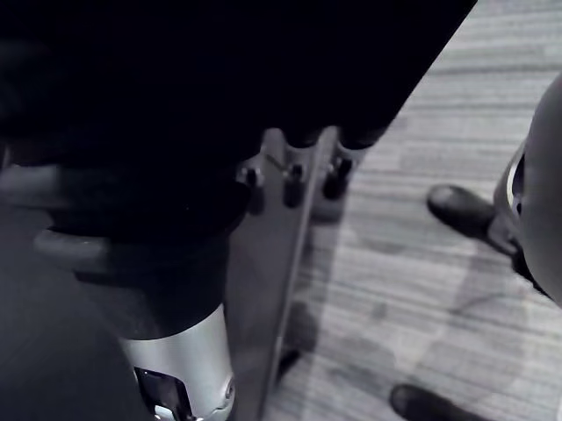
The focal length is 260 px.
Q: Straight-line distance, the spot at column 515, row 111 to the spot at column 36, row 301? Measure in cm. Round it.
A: It's about 67 cm.
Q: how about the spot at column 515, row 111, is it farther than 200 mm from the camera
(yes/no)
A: yes
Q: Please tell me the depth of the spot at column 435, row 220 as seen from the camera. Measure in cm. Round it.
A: Roughly 50 cm from the viewpoint.
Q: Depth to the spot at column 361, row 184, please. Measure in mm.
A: The depth is 561 mm.
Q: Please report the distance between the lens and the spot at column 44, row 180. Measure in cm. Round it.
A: Looks like 5 cm.
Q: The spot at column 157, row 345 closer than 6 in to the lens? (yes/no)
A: yes
